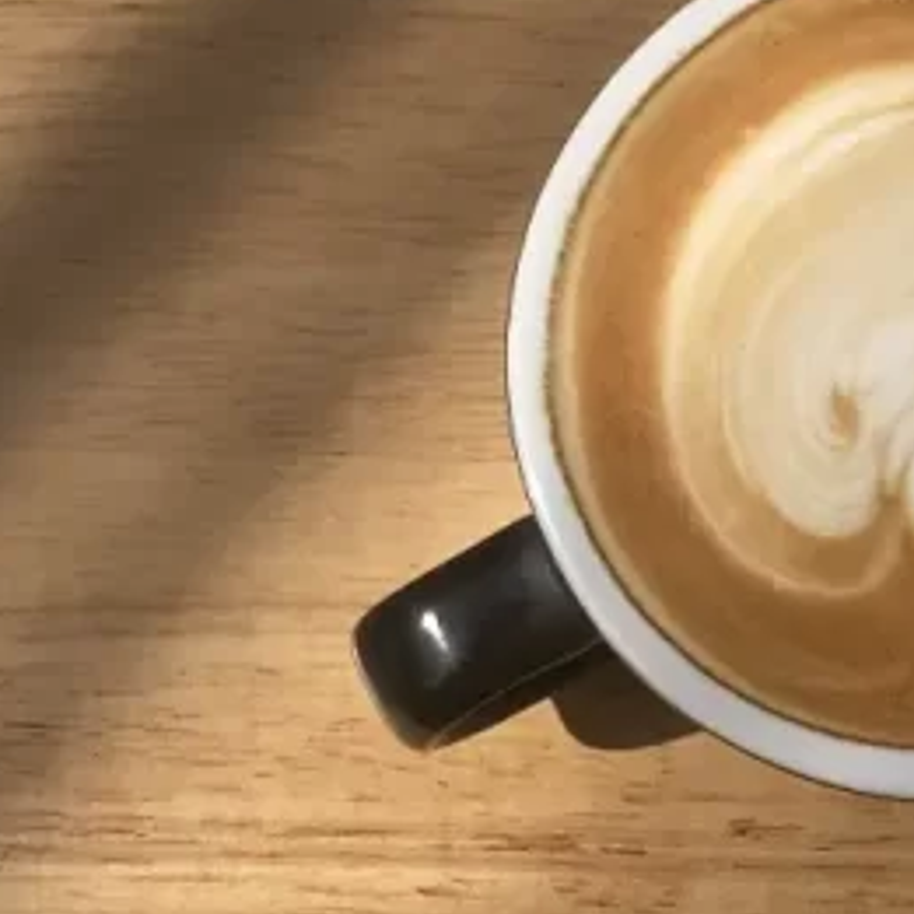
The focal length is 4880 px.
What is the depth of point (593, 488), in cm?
54.0
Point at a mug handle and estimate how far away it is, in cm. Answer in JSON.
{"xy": [474, 642], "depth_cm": 53.3}
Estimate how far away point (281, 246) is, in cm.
57.8
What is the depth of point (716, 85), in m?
0.550
